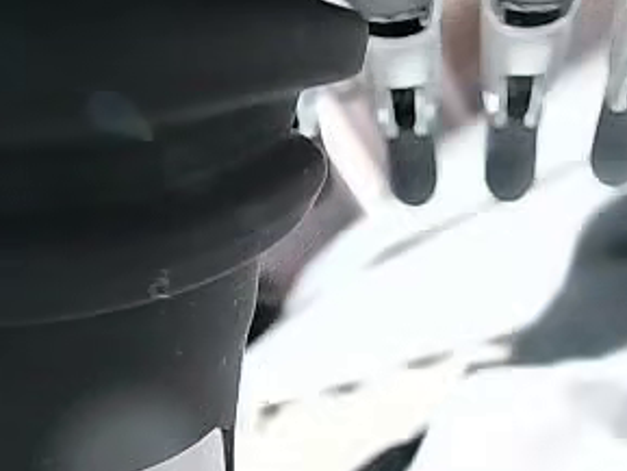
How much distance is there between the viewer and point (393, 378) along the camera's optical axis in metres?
0.497

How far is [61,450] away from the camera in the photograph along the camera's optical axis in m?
0.067

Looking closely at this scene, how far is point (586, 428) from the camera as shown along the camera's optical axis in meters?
0.223

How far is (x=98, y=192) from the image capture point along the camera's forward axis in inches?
2.31

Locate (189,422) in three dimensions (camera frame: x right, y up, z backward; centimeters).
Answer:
(-1.3, -1.9, -7.1)

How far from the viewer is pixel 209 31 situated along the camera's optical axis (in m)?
0.058

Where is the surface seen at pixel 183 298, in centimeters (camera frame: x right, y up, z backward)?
(-1.2, -0.6, -6.5)

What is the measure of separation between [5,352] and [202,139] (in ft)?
0.082

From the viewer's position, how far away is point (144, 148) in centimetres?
5.9

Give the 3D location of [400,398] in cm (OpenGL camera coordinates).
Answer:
(5.9, -11.0, -45.2)

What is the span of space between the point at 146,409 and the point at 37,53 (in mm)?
32

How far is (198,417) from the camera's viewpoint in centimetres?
7.1

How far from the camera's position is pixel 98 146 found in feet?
0.187

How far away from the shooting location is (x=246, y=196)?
0.065 meters
